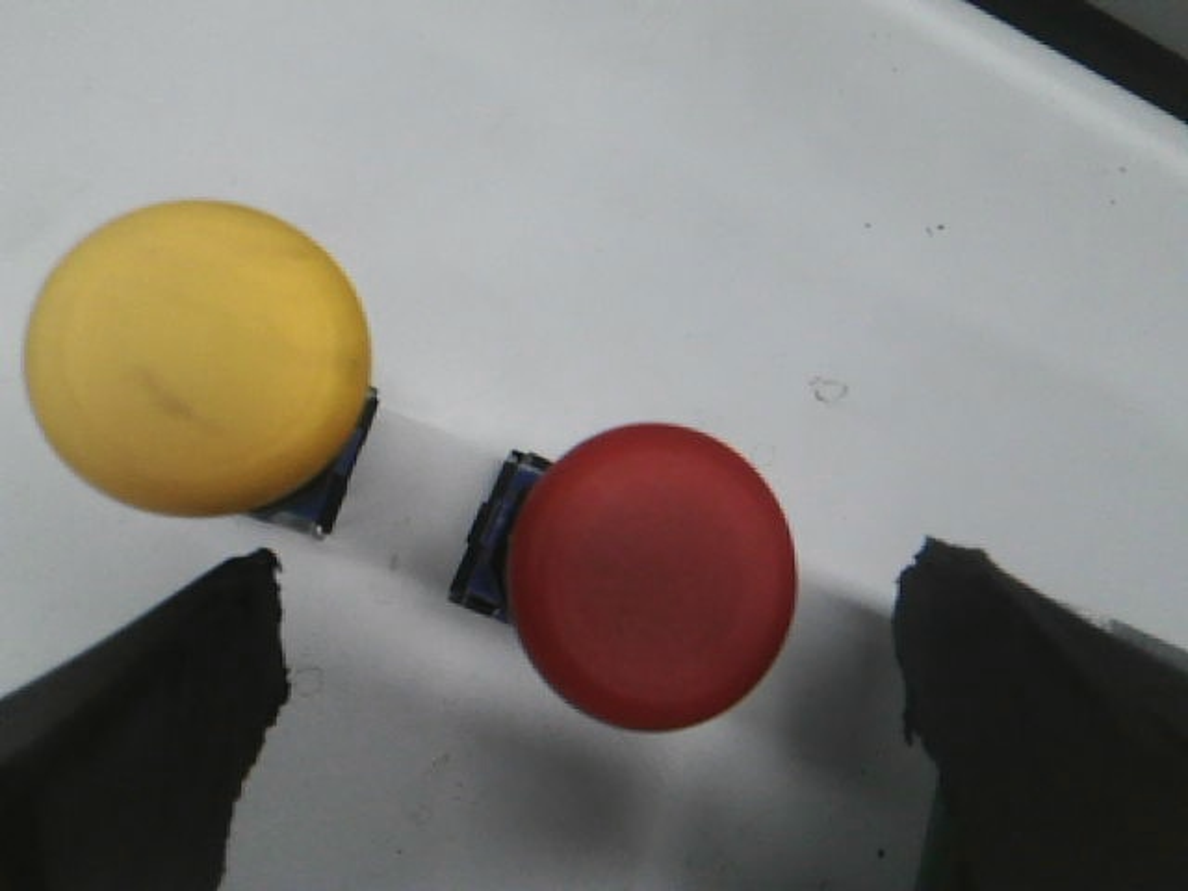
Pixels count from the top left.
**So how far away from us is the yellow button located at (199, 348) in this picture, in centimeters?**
10.6

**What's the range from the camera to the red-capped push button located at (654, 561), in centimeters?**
11.4

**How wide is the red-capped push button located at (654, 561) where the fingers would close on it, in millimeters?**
38

